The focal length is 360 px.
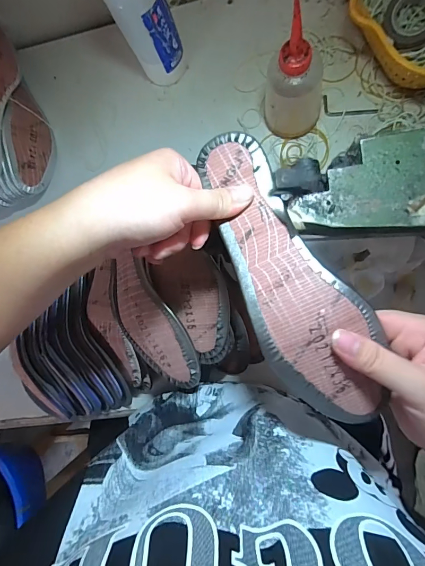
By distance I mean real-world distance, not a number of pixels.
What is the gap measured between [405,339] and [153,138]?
38.1cm

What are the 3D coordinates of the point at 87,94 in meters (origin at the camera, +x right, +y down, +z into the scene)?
(-0.168, -0.254, 0.471)

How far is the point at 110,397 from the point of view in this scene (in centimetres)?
44.6

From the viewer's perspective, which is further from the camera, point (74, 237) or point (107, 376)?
point (107, 376)

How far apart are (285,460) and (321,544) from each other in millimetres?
63

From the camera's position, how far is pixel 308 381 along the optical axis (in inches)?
9.79

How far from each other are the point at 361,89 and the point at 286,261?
12.07 inches

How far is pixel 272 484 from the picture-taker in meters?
0.247

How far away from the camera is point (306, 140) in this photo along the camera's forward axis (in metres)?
0.435

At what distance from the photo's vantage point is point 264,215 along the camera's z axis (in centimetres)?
25.6

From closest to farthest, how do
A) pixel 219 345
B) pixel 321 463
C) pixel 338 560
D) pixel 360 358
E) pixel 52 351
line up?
pixel 338 560
pixel 360 358
pixel 321 463
pixel 219 345
pixel 52 351

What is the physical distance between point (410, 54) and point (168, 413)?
1.482ft

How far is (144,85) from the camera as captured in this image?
1.510ft

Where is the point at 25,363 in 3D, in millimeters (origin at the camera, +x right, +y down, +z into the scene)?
(-222, 95, 421)

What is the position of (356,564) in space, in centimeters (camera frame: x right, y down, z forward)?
(7.4, 14.4, 18.8)

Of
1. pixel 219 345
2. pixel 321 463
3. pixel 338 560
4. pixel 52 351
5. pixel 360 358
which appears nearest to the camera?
pixel 338 560

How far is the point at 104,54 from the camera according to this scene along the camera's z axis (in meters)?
0.465

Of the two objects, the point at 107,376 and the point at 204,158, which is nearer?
the point at 204,158

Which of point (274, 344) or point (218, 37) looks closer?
point (274, 344)

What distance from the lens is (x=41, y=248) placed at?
0.200 m

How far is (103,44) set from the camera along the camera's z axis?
463mm

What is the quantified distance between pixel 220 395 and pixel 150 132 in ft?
1.117

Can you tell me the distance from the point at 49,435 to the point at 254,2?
1.103 meters
